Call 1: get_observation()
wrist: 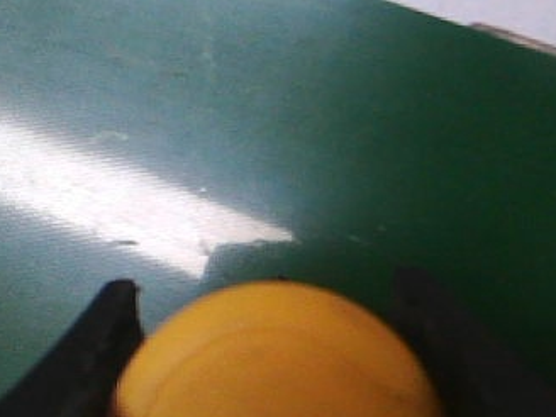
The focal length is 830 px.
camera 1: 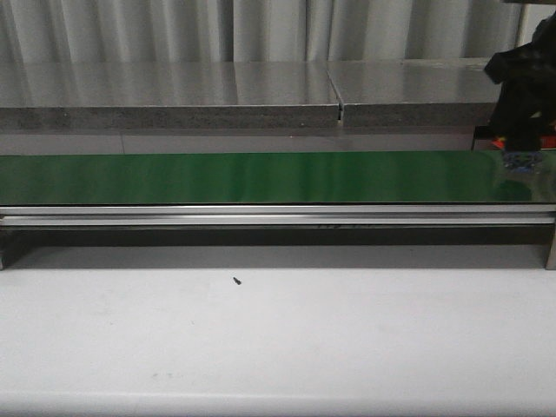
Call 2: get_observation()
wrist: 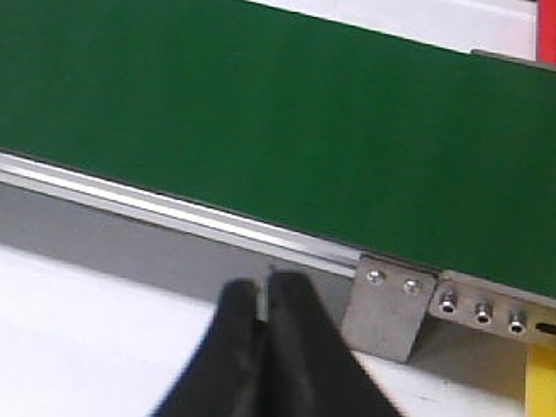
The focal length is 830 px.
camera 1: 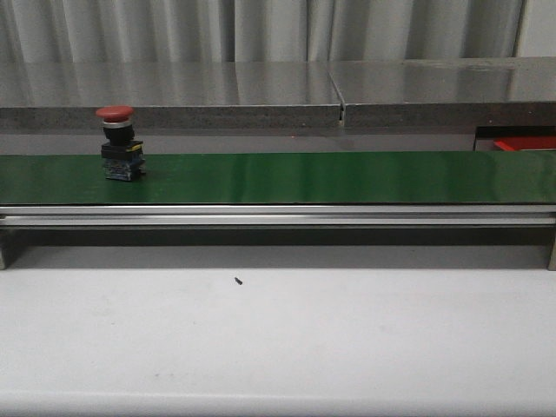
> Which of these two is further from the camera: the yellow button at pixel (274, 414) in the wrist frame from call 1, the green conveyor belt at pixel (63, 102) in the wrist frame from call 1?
the green conveyor belt
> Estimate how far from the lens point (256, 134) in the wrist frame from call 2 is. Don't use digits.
thirty-nine centimetres
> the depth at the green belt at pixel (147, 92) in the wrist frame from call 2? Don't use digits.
forty centimetres
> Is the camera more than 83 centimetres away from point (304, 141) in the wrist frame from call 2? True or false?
false
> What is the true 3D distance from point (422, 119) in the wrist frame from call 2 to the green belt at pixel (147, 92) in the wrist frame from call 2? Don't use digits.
fourteen centimetres
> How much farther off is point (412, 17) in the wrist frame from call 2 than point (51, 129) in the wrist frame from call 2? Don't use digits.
twenty centimetres
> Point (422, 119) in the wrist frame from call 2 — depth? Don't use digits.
forty-one centimetres
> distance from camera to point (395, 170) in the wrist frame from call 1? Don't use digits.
eighteen centimetres
